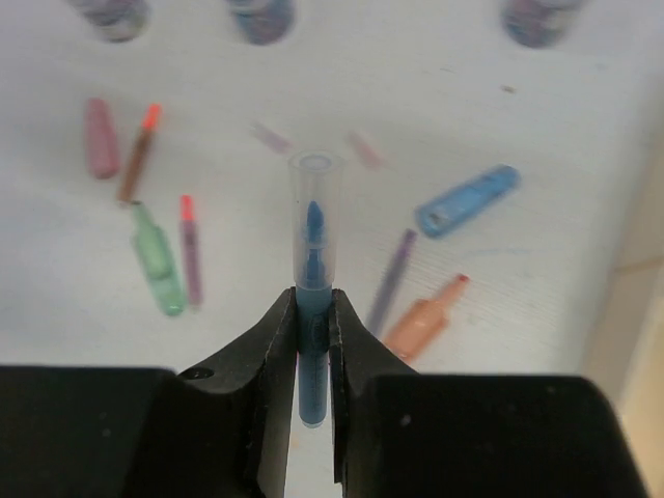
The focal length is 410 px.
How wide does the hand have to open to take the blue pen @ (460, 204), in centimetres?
2.6
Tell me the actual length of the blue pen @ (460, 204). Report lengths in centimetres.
8.7
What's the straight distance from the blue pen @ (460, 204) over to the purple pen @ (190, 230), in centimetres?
23.6
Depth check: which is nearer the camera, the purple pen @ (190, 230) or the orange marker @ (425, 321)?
orange marker
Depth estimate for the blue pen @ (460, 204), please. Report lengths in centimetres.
32.1
